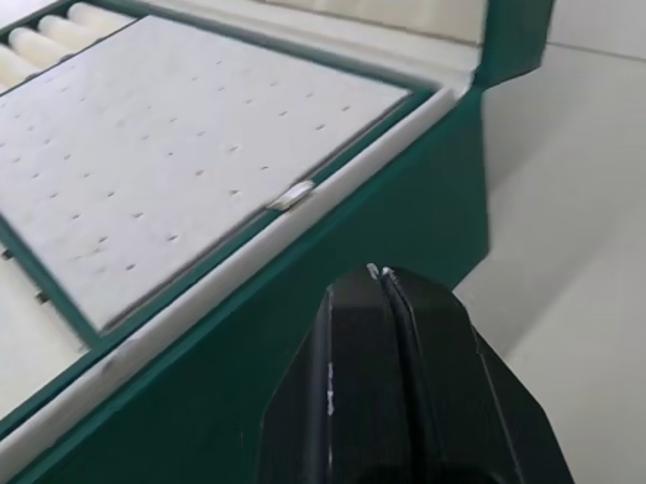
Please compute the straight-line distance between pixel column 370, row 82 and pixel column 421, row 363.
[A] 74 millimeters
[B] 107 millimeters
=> [B] 107 millimeters
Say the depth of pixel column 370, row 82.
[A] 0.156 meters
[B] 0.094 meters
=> [A] 0.156 meters
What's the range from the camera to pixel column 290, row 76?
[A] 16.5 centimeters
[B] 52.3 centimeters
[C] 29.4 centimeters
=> [A] 16.5 centimeters
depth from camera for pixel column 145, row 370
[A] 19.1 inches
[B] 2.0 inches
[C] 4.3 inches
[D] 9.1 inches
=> [C] 4.3 inches
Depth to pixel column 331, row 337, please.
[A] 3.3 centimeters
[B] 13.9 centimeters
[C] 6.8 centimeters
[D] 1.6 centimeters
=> [C] 6.8 centimeters
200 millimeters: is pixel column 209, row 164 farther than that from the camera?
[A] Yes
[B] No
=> [B] No
